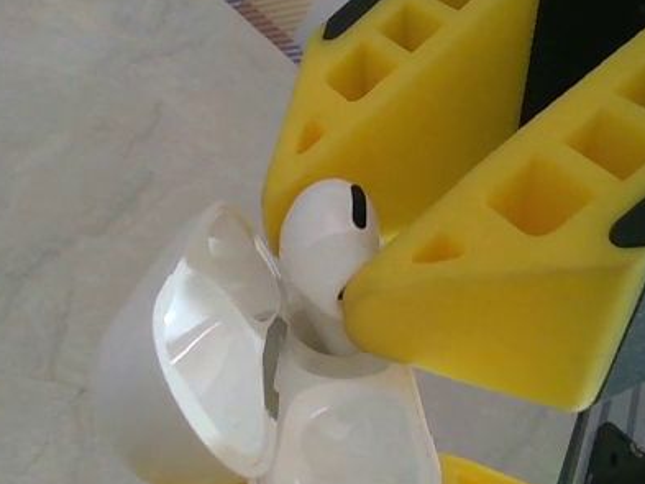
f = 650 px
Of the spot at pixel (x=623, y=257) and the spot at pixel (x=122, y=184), the spot at pixel (x=623, y=257) is higher.
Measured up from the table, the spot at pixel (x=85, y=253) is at 0 mm.
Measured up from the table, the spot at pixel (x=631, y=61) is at 308 mm.
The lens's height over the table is 321 mm.
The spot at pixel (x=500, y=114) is 284 mm above the table.
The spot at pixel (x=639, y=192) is 300 mm above the table.
